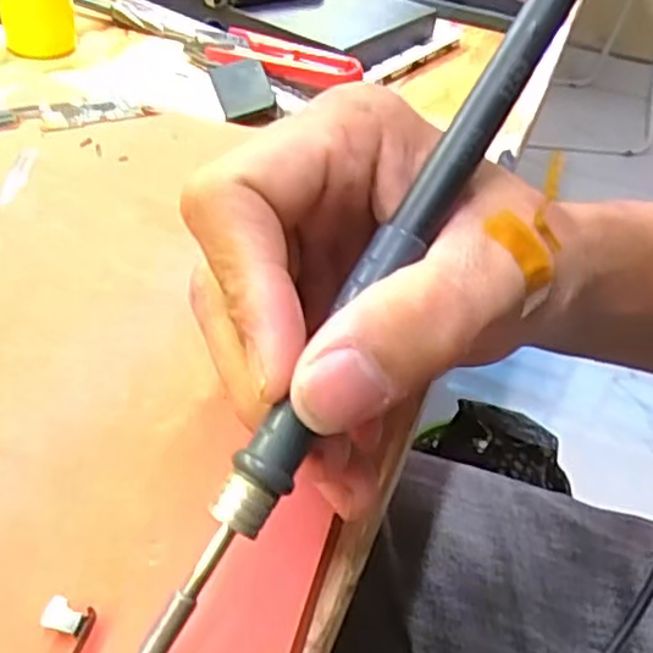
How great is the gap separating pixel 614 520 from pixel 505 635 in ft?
0.29

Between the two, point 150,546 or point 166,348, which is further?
point 166,348

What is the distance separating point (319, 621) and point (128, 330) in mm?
102

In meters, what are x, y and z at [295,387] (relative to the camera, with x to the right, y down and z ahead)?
(-0.006, 0.012, 0.149)

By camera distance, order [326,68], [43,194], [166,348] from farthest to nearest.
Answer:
[326,68], [43,194], [166,348]

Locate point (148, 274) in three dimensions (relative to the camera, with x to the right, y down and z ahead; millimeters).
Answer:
(-59, -18, 252)

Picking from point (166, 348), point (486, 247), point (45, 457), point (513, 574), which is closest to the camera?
point (486, 247)

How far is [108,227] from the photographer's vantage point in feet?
0.88

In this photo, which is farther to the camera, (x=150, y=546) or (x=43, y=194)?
(x=43, y=194)

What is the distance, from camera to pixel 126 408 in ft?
0.69

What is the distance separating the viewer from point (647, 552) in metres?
0.39

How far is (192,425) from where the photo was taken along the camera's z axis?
0.21 m

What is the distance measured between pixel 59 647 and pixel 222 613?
3.4 cm

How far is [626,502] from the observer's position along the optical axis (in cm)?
110.1

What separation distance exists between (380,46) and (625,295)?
236 mm

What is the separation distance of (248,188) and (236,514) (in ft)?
0.22

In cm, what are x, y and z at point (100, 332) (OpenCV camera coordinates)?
(-6.8, 0.2, 22.8)

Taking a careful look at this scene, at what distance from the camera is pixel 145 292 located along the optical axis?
24.3 centimetres

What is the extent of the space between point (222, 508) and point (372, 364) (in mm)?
41

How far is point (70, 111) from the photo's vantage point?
324 mm

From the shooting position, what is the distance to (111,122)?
1.051ft

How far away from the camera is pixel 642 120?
6.871 feet

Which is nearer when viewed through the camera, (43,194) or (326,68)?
(43,194)
